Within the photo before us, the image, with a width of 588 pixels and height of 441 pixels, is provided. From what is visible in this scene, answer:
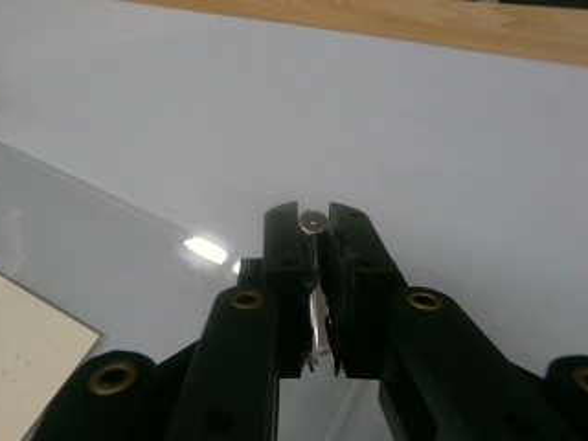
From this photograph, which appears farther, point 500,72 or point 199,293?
point 500,72

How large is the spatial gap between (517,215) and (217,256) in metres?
0.12

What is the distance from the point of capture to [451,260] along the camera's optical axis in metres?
0.15

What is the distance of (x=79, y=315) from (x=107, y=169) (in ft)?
0.28

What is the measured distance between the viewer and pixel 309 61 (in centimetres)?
24.2

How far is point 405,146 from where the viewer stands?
0.19 metres

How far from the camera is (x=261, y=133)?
20.9 cm

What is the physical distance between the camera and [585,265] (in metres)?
0.14

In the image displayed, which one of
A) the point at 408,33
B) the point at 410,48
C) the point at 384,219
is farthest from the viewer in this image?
the point at 408,33

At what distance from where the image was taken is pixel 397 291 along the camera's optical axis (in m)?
0.08

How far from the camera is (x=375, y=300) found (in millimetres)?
79

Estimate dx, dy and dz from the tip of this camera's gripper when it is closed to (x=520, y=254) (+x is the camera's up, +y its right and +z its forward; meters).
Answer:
(-0.006, 0.079, 0.036)

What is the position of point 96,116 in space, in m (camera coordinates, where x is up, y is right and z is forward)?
(0.065, -0.123, 0.242)

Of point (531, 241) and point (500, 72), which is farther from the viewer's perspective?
point (500, 72)

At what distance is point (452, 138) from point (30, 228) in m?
0.21

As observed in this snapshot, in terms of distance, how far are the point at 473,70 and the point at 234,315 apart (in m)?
0.20

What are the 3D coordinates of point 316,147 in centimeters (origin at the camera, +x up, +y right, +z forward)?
(3.6, 1.1, 19.7)

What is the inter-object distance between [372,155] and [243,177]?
62mm

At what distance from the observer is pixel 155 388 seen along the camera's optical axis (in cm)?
6.1

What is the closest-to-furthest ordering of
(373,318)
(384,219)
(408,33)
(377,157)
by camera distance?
1. (373,318)
2. (384,219)
3. (377,157)
4. (408,33)

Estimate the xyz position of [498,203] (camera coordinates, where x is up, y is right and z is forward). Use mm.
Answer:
(7, 82, 163)

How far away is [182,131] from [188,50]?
87 millimetres

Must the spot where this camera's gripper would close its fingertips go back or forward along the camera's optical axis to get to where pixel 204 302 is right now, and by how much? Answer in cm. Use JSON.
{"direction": "forward", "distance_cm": 4.1}

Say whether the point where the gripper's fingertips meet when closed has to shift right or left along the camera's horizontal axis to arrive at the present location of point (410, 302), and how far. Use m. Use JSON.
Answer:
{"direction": "right", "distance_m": 0.019}

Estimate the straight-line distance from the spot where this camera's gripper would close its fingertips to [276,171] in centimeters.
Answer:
8.4

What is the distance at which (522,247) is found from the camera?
15.0 cm

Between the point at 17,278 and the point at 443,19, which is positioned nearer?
the point at 17,278
